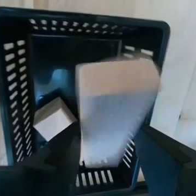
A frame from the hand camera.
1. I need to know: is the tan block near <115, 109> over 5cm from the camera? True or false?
true
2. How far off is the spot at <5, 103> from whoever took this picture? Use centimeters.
~11.3cm
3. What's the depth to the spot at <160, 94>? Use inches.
~8.2in
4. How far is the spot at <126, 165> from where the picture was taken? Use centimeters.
~18.0cm
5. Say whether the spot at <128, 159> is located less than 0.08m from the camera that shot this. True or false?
false
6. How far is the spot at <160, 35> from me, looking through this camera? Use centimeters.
~12.5cm
